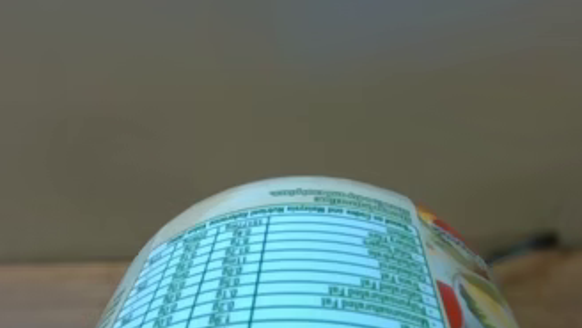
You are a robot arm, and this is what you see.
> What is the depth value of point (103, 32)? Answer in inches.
Somewhere near 9.4 in.
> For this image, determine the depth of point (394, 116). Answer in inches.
Looks like 10.2 in.
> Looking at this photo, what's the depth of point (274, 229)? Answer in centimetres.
7.4 cm, roughly.
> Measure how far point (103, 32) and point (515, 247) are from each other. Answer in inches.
Around 9.6 in, point to point.
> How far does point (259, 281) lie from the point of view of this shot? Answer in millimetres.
I'd say 65 mm.
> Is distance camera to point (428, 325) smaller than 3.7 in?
yes
